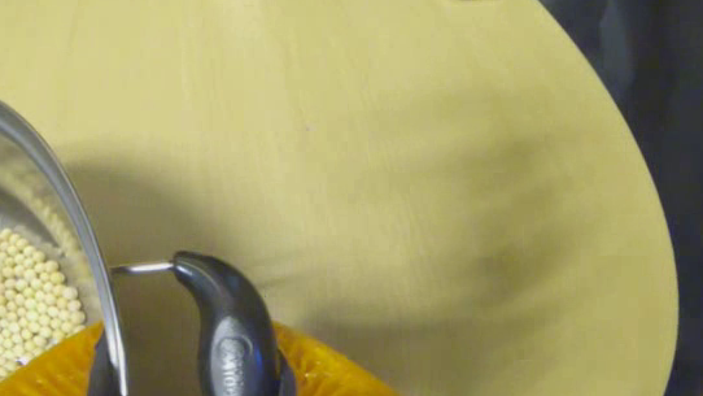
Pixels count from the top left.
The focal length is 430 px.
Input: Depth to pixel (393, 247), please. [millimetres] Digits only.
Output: 233
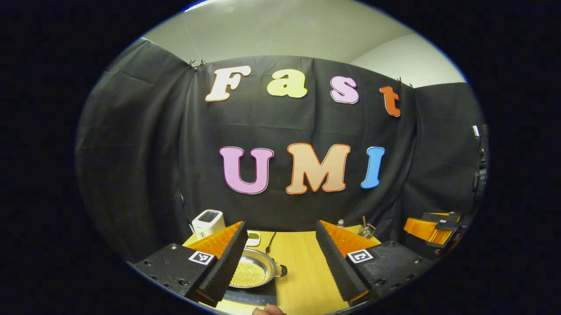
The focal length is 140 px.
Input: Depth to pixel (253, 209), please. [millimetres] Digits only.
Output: 775
